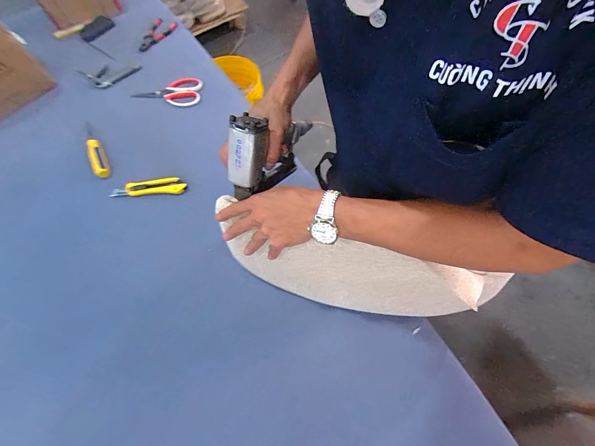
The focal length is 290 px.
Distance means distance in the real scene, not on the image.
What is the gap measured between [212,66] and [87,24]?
37.1cm

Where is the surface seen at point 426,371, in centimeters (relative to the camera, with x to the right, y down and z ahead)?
(22.4, 25.7, 50.1)

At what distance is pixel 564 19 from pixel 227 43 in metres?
2.230

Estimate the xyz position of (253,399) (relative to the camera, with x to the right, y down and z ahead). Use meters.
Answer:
(-0.083, 0.333, 0.545)

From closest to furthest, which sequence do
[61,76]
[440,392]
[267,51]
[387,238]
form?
[387,238]
[440,392]
[61,76]
[267,51]

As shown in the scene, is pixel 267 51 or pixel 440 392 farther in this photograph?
pixel 267 51

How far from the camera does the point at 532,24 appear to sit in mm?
145

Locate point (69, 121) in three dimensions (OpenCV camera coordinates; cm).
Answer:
(-65.0, -29.1, 82.5)

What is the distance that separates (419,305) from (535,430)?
43.84 inches

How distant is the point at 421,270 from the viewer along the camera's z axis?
0.391 meters

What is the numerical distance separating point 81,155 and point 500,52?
3.474 ft

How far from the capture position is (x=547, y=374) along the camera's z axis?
46.07 inches

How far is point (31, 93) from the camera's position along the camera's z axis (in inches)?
29.98

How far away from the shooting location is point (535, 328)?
124.1 cm

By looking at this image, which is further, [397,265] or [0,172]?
[0,172]

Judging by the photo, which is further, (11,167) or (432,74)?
(11,167)

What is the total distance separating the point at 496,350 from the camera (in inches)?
48.28

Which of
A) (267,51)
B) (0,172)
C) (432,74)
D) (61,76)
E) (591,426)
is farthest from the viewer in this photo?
(267,51)

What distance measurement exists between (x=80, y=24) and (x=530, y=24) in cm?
116.7

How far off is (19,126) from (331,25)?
85.7cm

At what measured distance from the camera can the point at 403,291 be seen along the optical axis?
445 millimetres

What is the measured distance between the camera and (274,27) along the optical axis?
2.115 m

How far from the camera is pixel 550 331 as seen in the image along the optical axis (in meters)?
1.225
